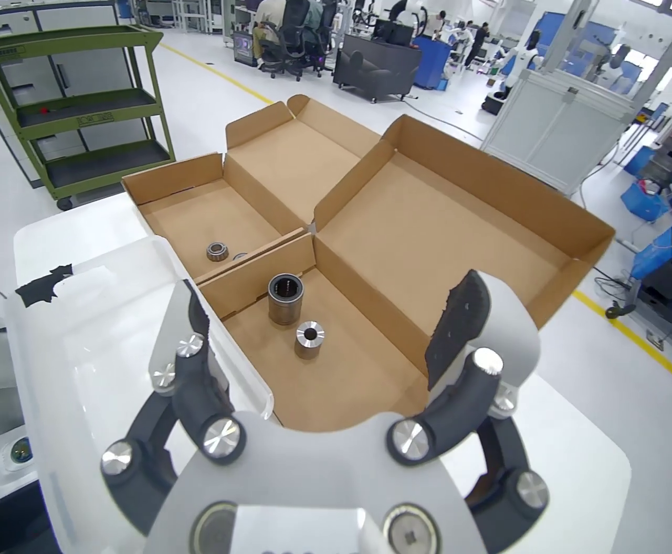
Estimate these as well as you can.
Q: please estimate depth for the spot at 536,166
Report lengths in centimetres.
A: 214.2 cm
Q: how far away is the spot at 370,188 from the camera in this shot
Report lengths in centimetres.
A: 41.4 cm
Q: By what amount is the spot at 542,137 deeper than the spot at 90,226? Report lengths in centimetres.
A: 154.7 cm
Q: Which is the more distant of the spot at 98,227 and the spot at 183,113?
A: the spot at 183,113
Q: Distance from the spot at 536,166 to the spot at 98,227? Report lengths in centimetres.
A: 297.8 cm
